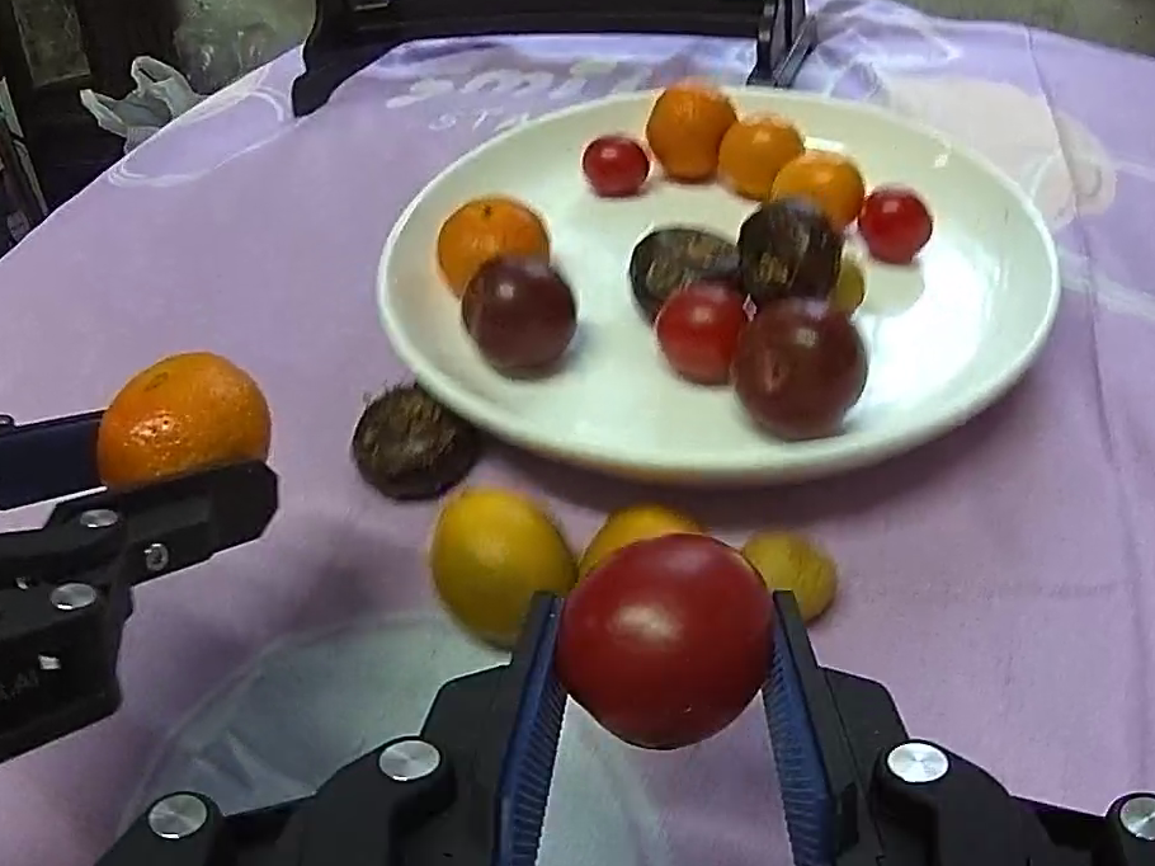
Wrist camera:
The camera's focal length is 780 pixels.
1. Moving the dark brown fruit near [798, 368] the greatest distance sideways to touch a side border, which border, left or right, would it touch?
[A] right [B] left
B
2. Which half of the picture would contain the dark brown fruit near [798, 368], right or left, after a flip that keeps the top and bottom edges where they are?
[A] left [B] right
A
